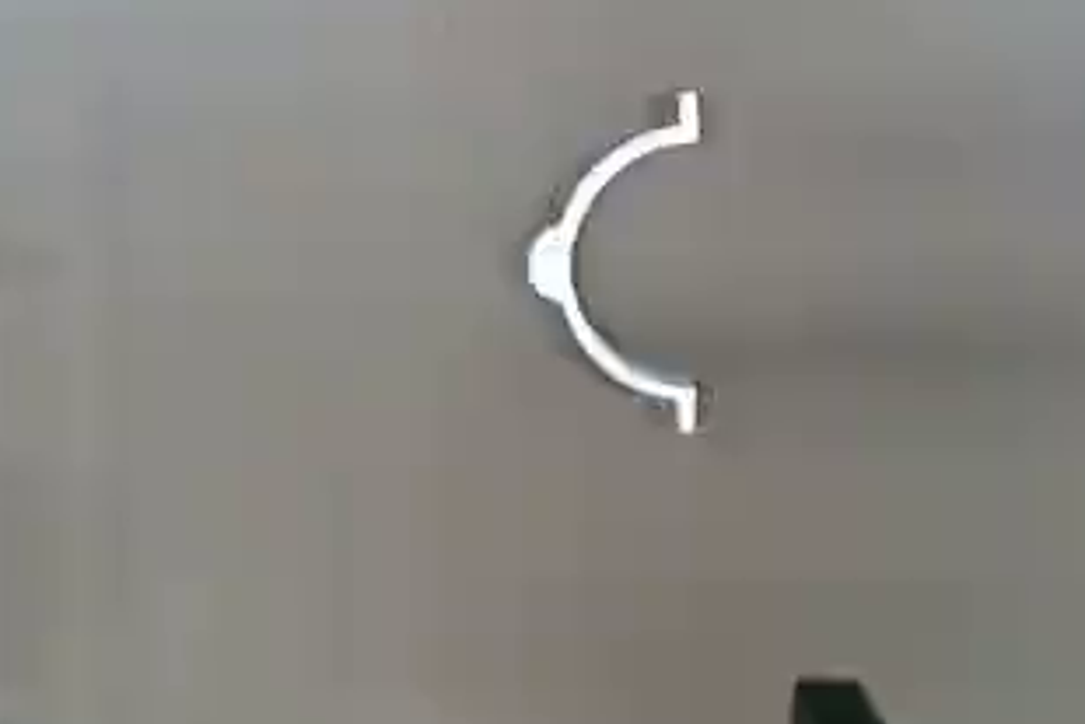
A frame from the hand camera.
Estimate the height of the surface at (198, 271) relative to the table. 0.0 centimeters
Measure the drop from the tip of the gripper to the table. 46.4 centimeters
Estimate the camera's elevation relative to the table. 60.9 centimeters
